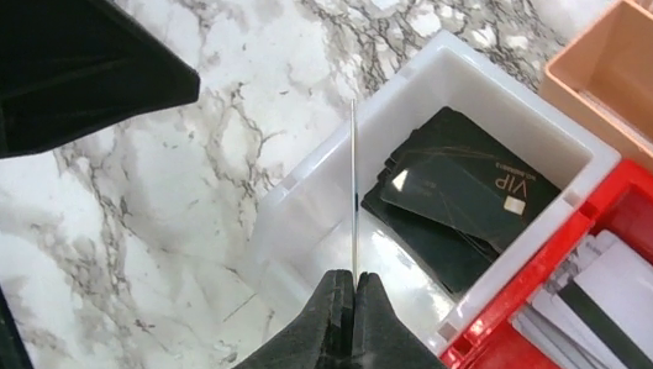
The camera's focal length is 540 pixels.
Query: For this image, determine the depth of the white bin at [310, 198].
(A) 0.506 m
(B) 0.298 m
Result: (B) 0.298 m
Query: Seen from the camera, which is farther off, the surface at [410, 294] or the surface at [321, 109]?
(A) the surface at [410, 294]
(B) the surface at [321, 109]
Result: (B) the surface at [321, 109]
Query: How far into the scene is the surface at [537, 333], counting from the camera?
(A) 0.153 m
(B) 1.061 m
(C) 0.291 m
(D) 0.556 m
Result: (C) 0.291 m
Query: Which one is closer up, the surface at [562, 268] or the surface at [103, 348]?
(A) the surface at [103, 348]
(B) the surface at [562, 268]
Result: (B) the surface at [562, 268]
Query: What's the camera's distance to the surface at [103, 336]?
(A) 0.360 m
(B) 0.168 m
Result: (A) 0.360 m
